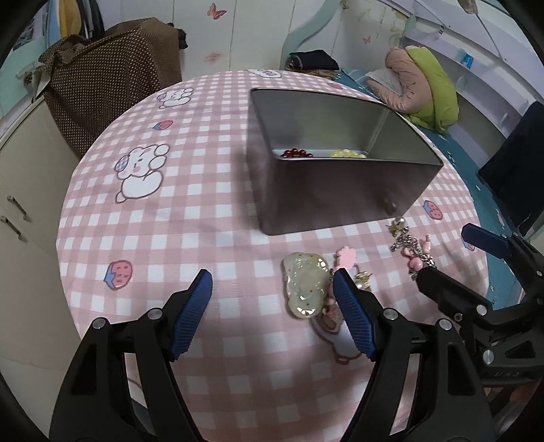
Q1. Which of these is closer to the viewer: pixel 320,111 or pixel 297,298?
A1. pixel 297,298

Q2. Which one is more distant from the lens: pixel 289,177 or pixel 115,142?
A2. pixel 115,142

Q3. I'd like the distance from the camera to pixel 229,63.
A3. 113.4 centimetres

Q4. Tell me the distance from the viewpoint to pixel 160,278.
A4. 11.8 centimetres

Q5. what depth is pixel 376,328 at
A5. 6.6 centimetres

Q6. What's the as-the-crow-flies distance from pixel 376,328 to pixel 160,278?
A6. 12.5 centimetres

